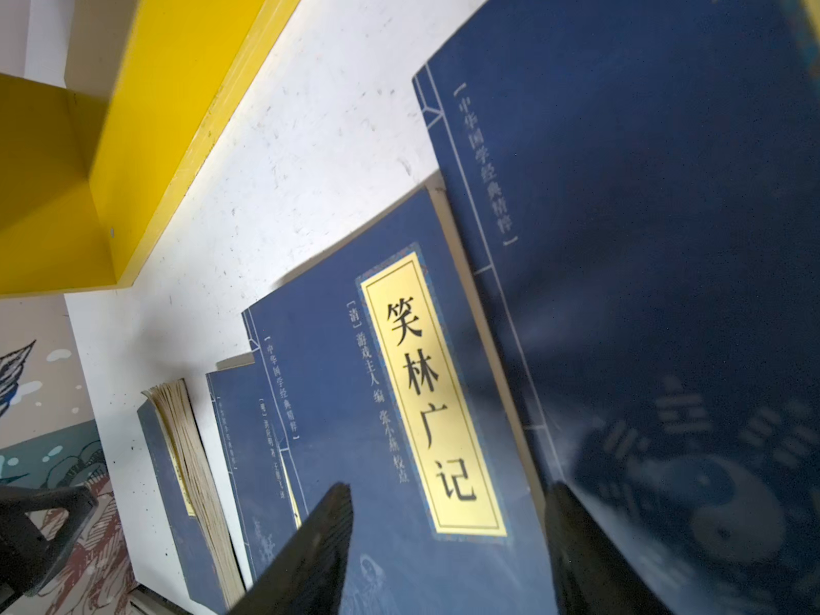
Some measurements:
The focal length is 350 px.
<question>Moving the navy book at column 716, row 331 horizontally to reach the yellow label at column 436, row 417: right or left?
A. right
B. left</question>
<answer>B</answer>
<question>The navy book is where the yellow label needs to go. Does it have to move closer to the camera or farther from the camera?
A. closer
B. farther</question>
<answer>A</answer>
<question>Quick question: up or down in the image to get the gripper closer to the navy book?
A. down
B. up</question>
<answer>B</answer>
